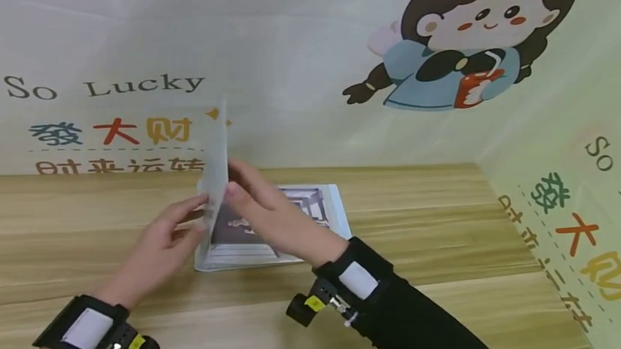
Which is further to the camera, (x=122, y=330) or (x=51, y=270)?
(x=51, y=270)

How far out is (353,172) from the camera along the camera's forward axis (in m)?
0.707

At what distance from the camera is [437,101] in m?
0.580

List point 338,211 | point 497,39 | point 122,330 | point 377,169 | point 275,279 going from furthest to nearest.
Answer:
point 377,169 > point 338,211 > point 275,279 > point 497,39 > point 122,330

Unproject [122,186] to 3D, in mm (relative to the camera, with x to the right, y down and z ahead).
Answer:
(-297, 21, 614)

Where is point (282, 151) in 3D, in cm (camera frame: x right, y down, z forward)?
(-4.6, -4.4, 64.4)

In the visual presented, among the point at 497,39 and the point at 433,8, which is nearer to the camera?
the point at 433,8

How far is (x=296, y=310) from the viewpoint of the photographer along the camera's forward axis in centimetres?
40.7

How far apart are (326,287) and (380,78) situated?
293 mm

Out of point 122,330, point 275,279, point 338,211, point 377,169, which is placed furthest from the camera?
point 377,169

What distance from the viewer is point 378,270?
377mm

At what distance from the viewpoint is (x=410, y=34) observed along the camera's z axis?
0.438m

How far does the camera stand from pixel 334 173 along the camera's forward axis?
2.296 ft

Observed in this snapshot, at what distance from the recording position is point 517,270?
639 millimetres

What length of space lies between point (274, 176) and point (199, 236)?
0.252 meters

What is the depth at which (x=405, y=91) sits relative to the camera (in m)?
0.543

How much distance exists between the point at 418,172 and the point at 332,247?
415 millimetres

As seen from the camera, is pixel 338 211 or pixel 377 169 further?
pixel 377 169

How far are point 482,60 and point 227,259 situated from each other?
461 mm

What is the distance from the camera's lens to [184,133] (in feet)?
1.836

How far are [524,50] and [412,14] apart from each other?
0.207 metres

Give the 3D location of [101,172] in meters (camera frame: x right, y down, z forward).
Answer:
(-0.331, -0.004, 0.610)

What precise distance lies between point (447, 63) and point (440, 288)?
1.171 feet
